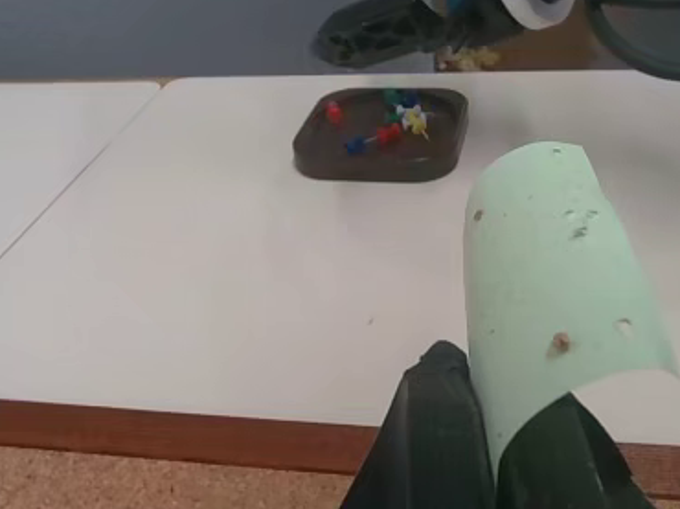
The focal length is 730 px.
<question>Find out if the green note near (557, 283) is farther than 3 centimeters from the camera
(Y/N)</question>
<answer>Y</answer>
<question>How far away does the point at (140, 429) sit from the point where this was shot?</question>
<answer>9.2 inches</answer>
